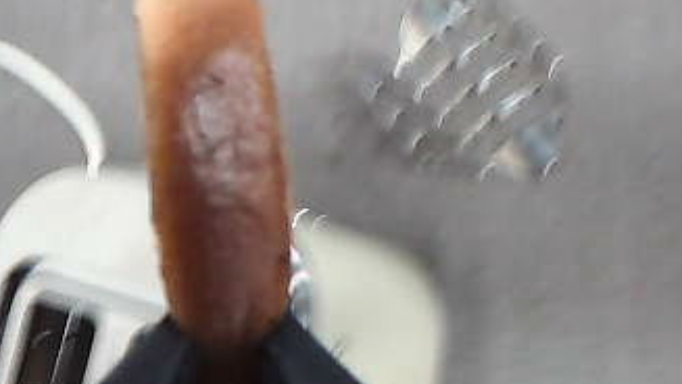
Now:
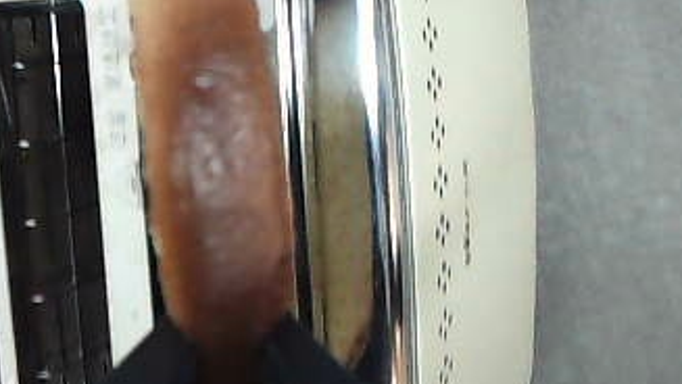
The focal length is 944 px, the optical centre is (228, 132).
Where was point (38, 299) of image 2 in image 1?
out of view
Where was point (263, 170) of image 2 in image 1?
moved
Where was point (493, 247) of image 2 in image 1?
out of view
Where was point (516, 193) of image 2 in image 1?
out of view
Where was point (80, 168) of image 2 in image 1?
out of view
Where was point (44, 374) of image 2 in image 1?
out of view
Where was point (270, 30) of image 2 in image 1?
out of view
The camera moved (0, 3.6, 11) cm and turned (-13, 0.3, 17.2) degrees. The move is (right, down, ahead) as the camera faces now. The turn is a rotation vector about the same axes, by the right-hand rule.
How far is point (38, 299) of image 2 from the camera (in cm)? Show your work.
In image 1: out of view, so can't triangulate
Depth by eye ≈ 29.8 cm
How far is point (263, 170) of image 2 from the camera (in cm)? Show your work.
In image 1: it moved, so can't triangulate
Depth by eye ≈ 11.3 cm
